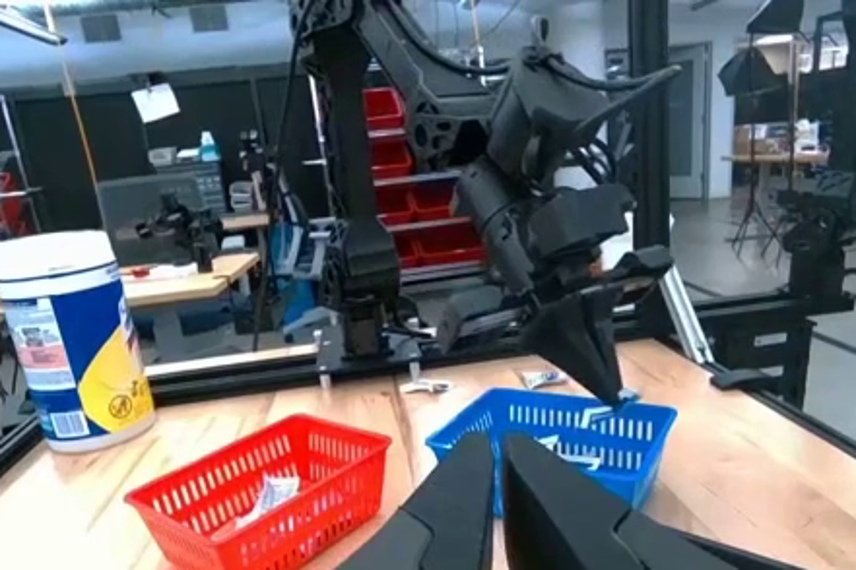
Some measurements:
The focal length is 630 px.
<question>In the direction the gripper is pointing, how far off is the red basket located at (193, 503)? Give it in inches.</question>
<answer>11.1 inches</answer>
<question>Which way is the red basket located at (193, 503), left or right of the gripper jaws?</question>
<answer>Left</answer>
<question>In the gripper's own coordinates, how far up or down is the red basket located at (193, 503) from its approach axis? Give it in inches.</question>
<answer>Down by 7.6 inches</answer>
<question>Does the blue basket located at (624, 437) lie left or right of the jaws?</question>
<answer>Right</answer>
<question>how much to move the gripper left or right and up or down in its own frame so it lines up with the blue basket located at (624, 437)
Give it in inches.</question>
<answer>Right by 4.9 inches, then down by 6.4 inches</answer>
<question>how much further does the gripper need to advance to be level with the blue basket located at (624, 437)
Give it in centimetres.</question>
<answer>32.6 centimetres</answer>
